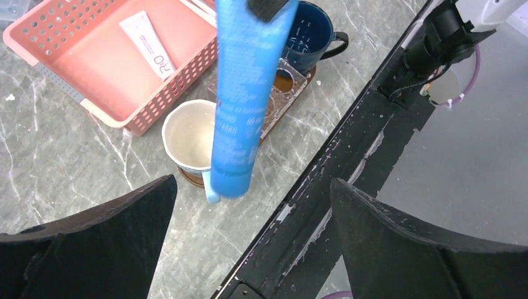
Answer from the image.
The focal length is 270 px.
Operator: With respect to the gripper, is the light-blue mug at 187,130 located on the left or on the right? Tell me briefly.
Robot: Left, judging by the image.
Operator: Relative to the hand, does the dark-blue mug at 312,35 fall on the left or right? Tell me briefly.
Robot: That's right.
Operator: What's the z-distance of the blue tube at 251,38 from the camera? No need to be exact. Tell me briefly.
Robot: That's 5 in.
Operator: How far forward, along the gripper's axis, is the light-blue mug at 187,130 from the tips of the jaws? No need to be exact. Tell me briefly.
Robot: 6 in along the approach axis.
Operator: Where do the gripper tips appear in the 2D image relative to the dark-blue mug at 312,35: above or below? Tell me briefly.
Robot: In the 2D image, the gripper tips are below the dark-blue mug at 312,35.
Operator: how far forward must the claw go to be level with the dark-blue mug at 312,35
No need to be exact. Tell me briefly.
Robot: 13 in ahead.
